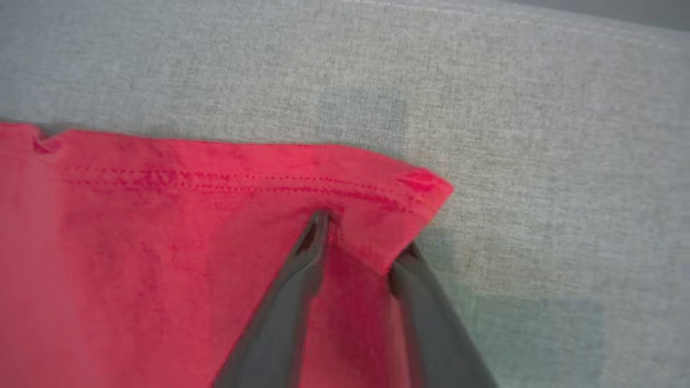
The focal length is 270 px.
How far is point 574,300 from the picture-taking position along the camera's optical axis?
85 millimetres

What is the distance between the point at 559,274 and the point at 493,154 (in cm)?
4.8

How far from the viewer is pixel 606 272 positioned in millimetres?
85

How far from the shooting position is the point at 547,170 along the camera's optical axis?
10.1 cm

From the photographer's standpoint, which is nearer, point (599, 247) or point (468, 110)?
point (599, 247)

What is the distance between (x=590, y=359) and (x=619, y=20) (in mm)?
122

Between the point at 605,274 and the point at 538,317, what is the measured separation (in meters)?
0.027

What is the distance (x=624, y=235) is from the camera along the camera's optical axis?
85 mm

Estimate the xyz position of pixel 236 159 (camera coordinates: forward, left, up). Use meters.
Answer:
(0.112, 0.046, 0.014)

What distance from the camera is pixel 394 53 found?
0.115 metres

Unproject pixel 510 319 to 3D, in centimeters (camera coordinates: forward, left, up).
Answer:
(8.7, -5.6, -4.3)

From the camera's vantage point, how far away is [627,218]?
8.6cm

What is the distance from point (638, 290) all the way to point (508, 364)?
1.99 inches

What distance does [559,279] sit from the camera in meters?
0.086

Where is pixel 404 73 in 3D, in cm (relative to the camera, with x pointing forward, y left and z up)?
(11.2, -2.6, 5.1)

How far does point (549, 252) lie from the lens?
0.287 ft

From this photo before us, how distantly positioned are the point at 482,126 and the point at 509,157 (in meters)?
0.016

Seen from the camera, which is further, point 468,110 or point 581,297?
point 468,110

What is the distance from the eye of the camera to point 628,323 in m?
0.082

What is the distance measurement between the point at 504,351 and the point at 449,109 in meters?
0.090
